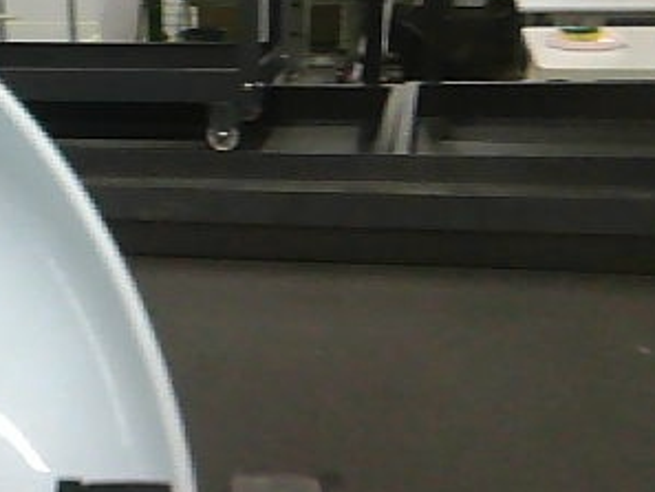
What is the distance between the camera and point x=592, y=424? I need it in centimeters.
I'd say 83.2 cm.

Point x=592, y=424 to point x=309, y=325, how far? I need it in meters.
Around 0.278 m.

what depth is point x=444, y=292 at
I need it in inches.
Roughly 42.6 in.

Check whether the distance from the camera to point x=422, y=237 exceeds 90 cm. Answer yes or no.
Yes

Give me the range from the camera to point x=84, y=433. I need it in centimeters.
It's roughly 15.1 cm from the lens.

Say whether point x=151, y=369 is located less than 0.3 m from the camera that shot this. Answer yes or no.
Yes

